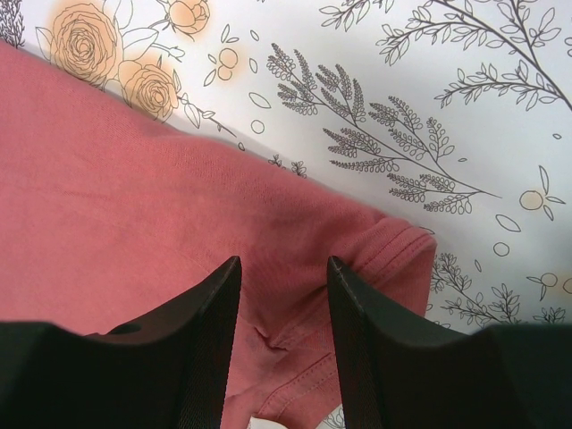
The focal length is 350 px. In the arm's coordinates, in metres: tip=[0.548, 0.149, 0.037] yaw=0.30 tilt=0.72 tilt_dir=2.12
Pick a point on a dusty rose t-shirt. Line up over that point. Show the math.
Dusty rose t-shirt: at (123, 207)
Where the gripper would land: (286, 258)
Offset right in the image ≈ -0.083 m
Offset up in the image ≈ 0.019 m
Image right, in the arm's axes = (cos(yaw), sin(yaw)) = (cos(0.30), sin(0.30)) = (0.955, 0.296)
Image up, in the arm's axes = (-sin(yaw), cos(yaw)) = (-0.296, 0.955)
Move = offset right × image right + offset up × image up = -0.083 × (0.955, 0.296) + 0.019 × (-0.296, 0.955) = (-0.085, -0.006) m
Target = tip + move = (0.548, 0.149) + (-0.085, -0.006) = (0.463, 0.143) m
Length of the move = √((-0.085)² + (-0.006)²) = 0.085 m
Lined up already (within 0.02 m)? 0.085 ≥ 0.02, so no
